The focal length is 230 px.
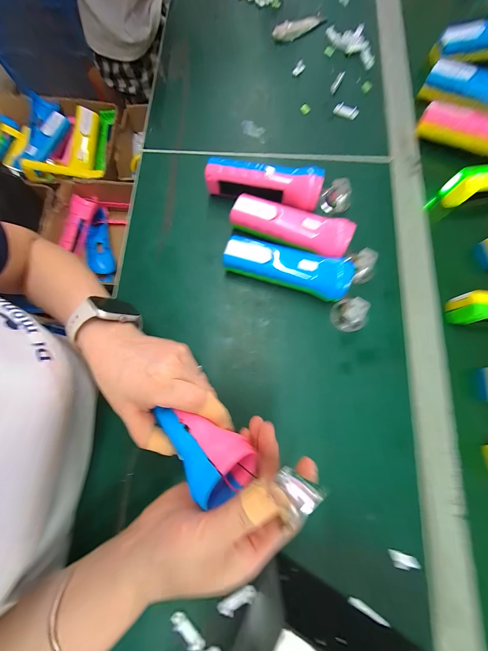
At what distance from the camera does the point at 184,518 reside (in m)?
0.15

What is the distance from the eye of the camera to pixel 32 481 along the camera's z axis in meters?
0.16

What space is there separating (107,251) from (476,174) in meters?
0.65

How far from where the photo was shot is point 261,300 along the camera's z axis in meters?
0.31

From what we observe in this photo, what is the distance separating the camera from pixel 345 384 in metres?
0.28

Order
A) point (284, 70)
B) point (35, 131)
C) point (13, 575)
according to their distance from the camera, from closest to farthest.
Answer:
point (13, 575) < point (284, 70) < point (35, 131)

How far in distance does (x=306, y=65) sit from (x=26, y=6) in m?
1.07

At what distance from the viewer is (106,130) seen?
0.56 meters

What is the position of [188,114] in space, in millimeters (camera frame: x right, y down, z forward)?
(-138, -521, 563)

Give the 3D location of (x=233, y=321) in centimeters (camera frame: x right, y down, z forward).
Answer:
(-1.4, -0.6, 30.7)

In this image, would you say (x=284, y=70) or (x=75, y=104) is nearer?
(x=284, y=70)

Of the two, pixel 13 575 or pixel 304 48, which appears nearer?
pixel 13 575

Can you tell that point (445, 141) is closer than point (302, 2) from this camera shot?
Yes

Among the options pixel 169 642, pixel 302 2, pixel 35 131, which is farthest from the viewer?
pixel 35 131

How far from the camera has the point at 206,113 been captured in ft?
1.74

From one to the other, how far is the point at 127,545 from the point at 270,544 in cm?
10.5

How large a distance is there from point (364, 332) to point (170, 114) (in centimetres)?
68.9

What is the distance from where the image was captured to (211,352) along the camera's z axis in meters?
0.30

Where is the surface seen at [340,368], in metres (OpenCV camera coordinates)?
(0.122, 0.054, 0.288)

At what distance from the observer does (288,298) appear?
307 millimetres

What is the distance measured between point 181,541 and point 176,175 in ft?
1.45

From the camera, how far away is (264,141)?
1.223 ft

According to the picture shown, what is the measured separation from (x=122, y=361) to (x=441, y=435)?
14.22 inches
